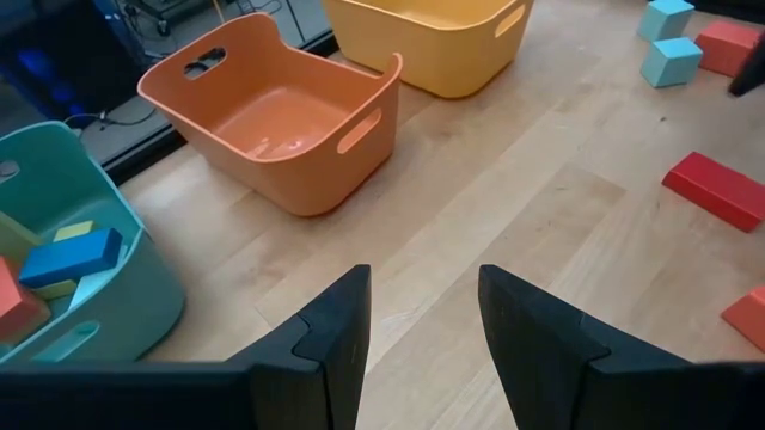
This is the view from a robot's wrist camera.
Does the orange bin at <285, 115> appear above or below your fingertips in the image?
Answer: The orange bin at <285, 115> appears above the fingertips in the image.
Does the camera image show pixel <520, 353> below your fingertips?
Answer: Yes.
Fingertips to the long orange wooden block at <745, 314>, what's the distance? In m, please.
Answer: That's about 0.215 m.
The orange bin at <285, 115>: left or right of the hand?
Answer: Should be left.
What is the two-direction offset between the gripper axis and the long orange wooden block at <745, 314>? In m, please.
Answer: You'd move 0.187 m to the right and 0.066 m down.
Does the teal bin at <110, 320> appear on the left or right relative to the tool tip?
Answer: Going by the photo, left.
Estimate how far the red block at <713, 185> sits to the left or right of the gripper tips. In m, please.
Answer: Probably 0.214 m to the right.
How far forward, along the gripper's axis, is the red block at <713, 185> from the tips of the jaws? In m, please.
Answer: 0.159 m more.
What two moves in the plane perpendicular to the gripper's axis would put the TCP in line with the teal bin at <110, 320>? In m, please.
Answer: Aligning the claw with the teal bin at <110, 320> in gripper coordinates takes 0.163 m to the left and 0.071 m down.
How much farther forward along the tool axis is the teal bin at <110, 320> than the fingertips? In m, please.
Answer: Approx. 0.084 m.
